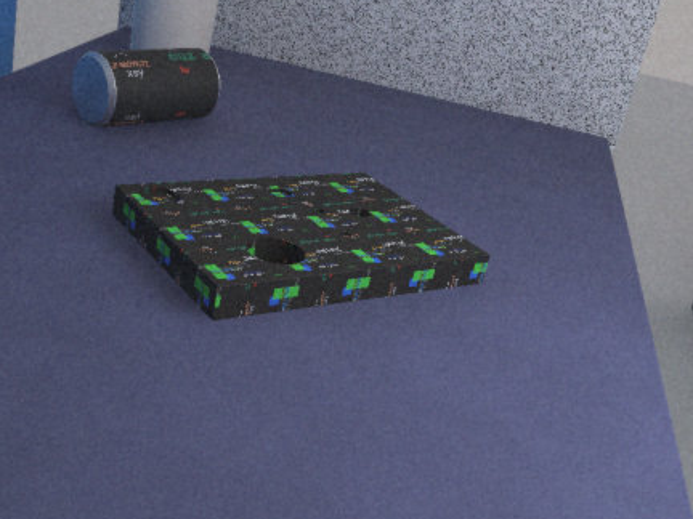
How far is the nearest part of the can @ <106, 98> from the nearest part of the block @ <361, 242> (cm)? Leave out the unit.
15.2
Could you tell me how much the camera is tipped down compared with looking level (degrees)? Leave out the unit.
24
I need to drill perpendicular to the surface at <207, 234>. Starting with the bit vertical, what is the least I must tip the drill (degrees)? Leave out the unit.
0
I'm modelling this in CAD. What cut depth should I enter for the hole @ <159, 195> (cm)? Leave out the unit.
0.4
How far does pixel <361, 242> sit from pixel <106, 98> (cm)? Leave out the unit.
28.8
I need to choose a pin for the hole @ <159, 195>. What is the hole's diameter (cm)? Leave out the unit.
2.9
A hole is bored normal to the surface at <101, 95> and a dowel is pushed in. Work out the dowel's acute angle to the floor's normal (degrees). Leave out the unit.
90
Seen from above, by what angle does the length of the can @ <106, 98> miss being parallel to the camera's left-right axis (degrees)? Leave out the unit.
46
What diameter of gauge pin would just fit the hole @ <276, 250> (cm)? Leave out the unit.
3.9
